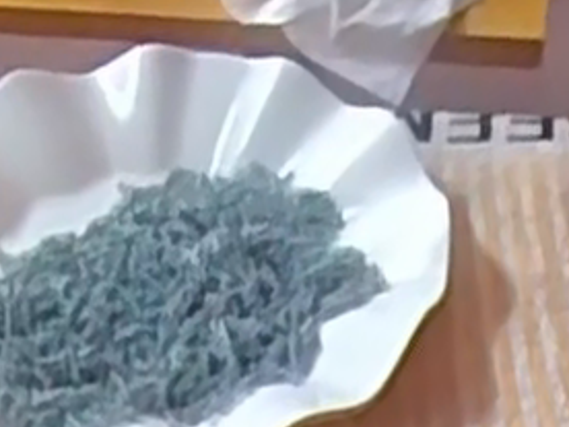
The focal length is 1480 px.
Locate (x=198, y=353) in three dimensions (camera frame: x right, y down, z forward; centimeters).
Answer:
(-2.4, 4.0, 41.9)

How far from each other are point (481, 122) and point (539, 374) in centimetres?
11.5

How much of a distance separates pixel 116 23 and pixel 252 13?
59 millimetres

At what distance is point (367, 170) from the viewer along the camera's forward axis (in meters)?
0.480

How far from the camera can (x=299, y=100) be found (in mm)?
500

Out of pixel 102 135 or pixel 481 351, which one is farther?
pixel 102 135

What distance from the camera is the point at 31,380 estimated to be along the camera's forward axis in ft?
1.351

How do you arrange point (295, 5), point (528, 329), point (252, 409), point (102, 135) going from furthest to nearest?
point (295, 5)
point (102, 135)
point (528, 329)
point (252, 409)

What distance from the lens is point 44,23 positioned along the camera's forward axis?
2.004 ft

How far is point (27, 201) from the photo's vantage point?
0.494m

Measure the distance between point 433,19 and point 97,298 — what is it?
205 millimetres

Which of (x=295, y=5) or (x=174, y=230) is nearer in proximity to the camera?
(x=174, y=230)

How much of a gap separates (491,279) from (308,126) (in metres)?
0.080

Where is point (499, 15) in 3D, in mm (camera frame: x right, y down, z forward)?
(84, -77, 578)

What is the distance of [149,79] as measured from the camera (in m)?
0.517

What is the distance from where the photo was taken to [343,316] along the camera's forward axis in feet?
1.410

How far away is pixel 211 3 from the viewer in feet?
2.005

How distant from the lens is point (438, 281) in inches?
17.00

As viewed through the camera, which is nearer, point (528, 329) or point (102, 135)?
point (528, 329)

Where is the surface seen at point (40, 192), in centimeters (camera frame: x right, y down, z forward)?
(-8.3, -0.7, 49.8)

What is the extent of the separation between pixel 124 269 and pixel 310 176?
7.5 centimetres

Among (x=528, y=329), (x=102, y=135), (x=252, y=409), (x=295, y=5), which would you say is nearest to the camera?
(x=252, y=409)

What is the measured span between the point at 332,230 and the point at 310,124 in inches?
1.91
